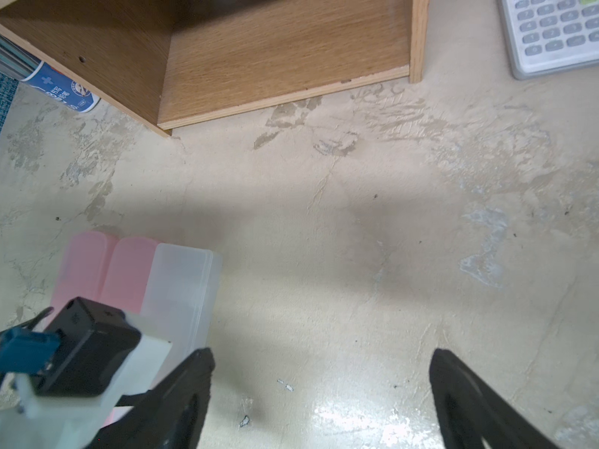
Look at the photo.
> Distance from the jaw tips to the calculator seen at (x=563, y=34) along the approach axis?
0.191 m
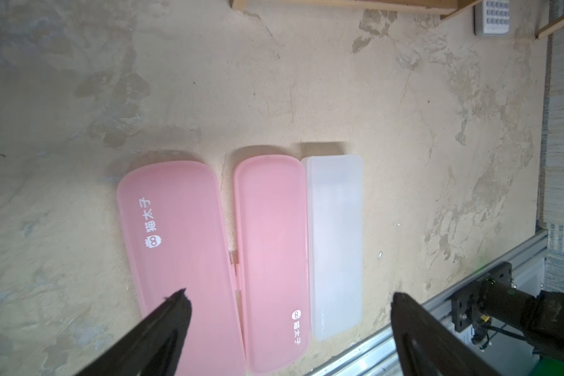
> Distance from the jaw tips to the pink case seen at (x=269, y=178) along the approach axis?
0.124 m
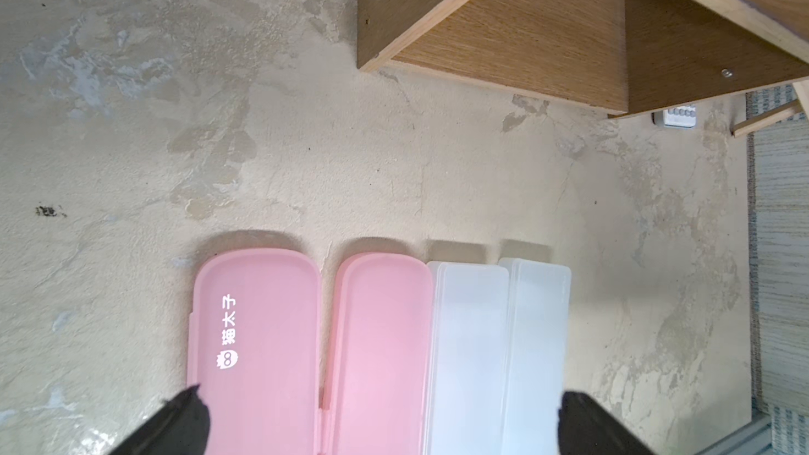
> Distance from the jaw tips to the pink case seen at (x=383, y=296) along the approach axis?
0.144 m
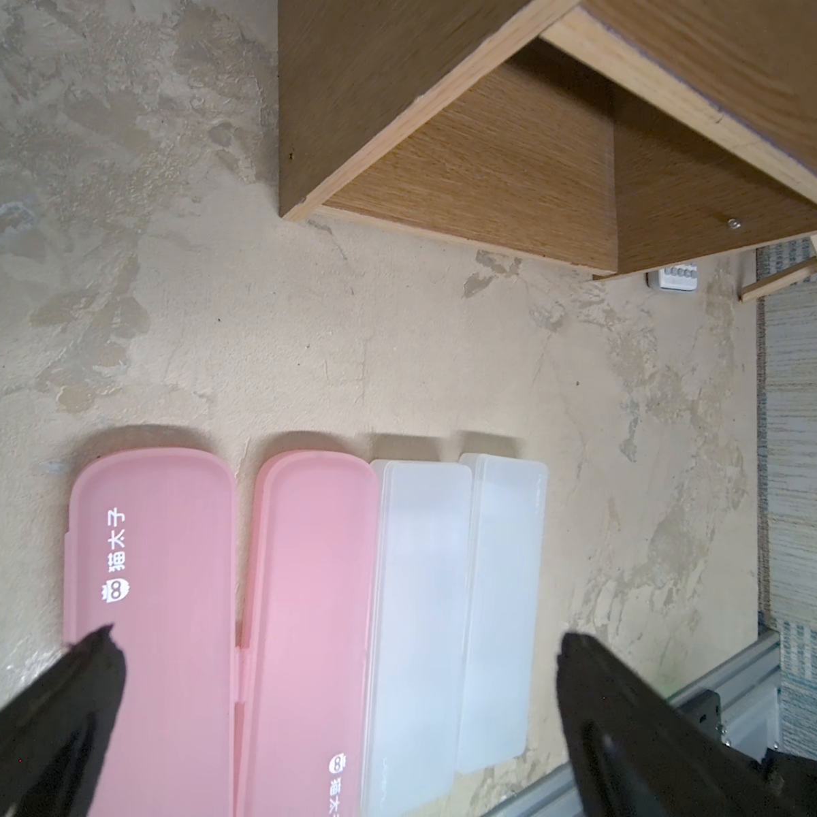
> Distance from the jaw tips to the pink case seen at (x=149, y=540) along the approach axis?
0.097 m
